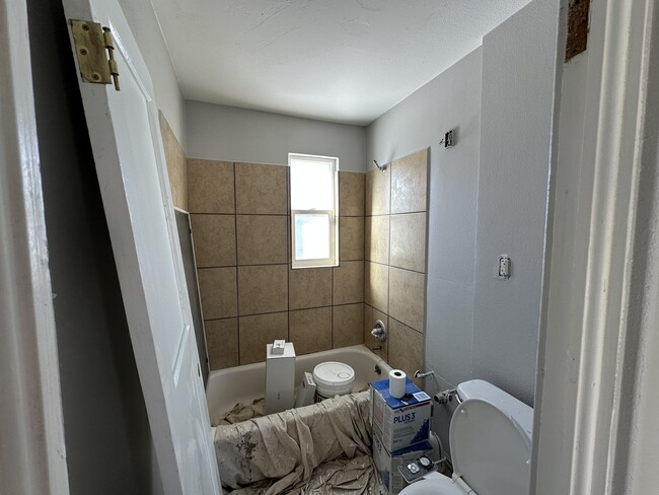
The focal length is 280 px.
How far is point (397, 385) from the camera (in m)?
1.481
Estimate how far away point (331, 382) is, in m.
1.935
